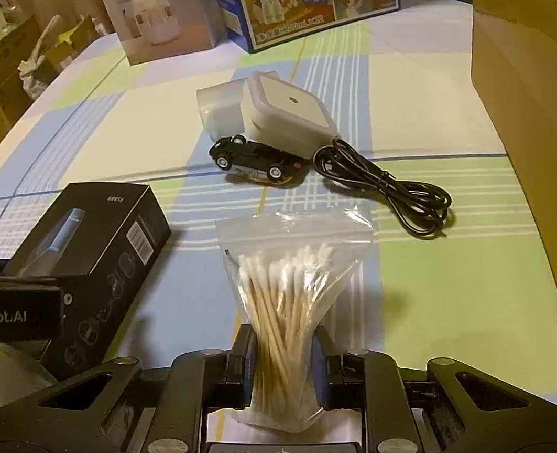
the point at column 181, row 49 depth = 46.7 cm
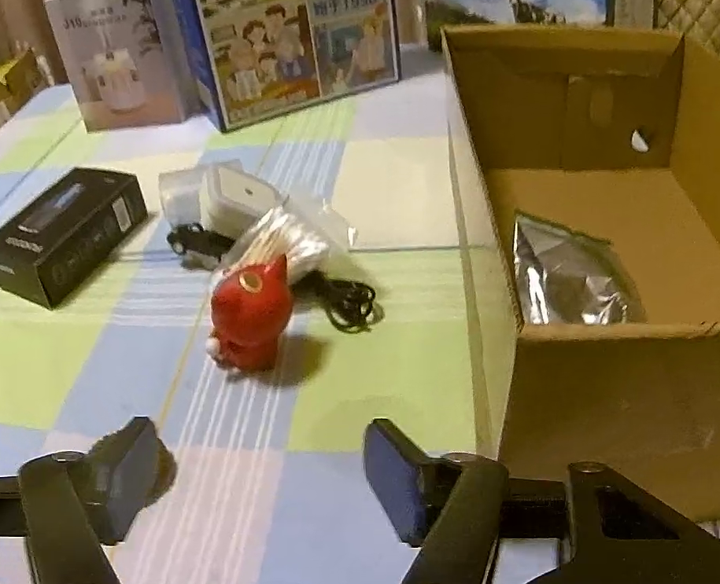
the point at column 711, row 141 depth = 38.3 cm
